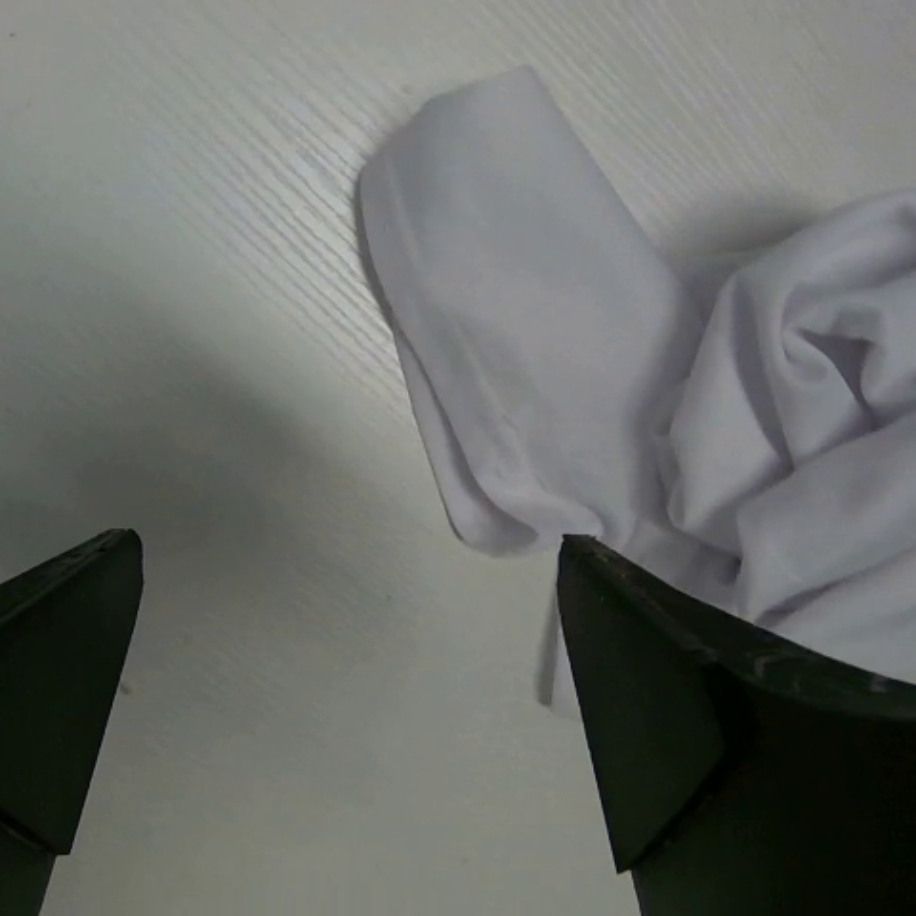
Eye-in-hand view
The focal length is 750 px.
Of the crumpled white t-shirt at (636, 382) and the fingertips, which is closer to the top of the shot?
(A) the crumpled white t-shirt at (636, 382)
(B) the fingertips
(A) the crumpled white t-shirt at (636, 382)
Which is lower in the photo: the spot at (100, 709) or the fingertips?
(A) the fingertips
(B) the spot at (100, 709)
(B) the spot at (100, 709)
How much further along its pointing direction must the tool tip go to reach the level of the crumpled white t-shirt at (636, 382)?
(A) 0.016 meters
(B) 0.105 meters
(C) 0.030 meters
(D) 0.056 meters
(B) 0.105 meters
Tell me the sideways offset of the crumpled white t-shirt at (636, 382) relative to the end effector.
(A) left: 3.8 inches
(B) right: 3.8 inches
(B) right: 3.8 inches
